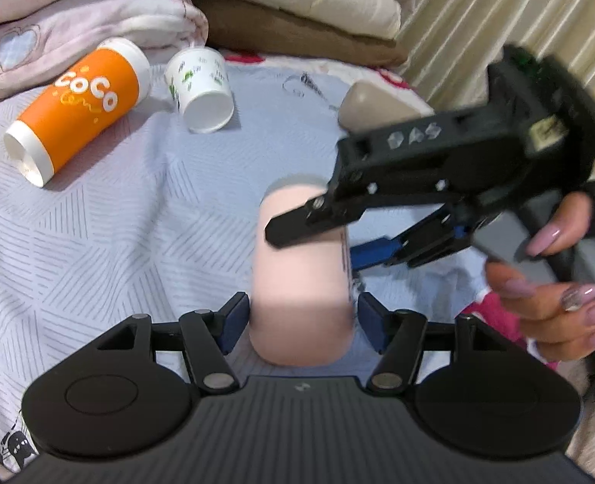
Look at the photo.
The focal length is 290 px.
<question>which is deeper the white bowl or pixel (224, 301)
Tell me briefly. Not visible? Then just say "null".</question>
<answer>null</answer>
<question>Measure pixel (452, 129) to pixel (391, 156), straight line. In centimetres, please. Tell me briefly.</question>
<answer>Between pixel (452, 129) and pixel (391, 156), the distance is 2.6 cm.</answer>
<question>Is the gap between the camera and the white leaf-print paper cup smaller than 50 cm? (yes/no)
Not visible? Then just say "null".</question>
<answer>yes</answer>
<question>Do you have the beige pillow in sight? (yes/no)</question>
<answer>yes</answer>
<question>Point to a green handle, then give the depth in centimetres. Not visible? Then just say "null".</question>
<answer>null</answer>
